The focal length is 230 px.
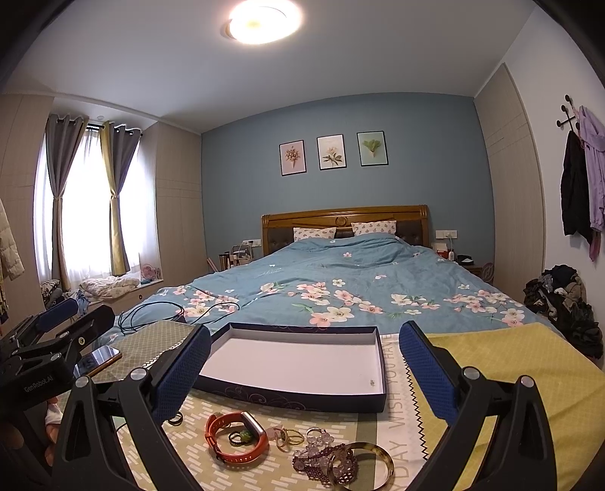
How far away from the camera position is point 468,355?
28.8cm

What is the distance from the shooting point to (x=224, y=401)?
26.0 centimetres

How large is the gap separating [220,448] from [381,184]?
246.7 cm

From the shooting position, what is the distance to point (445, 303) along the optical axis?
2.426 feet

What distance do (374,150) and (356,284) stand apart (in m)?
1.806

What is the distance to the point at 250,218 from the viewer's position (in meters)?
2.741

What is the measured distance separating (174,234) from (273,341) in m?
2.535

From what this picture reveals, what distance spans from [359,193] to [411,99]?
1.350 metres

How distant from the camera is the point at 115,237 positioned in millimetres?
1913

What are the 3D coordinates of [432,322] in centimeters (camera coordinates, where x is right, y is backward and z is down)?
(37.6, -59.1, 17.9)

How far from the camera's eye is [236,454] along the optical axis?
17.3cm

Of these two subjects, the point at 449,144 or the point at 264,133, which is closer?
the point at 449,144

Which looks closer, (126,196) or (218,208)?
(126,196)

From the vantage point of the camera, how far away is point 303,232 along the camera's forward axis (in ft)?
7.739

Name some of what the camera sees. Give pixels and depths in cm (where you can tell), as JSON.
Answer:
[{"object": "bed", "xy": [359, 279], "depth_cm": 113.4}, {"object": "small green-stoned ring", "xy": [242, 437]}, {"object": "phone", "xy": [98, 357]}, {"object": "shallow dark box", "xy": [302, 398], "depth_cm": 24.0}, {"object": "gold bangle", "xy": [362, 467]}, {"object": "beaded purple bracelet", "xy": [321, 460]}]

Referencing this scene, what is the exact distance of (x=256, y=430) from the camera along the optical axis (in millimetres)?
191

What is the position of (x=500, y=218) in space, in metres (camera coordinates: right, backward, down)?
(2.068, -1.761, -0.458)

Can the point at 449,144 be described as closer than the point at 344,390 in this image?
No
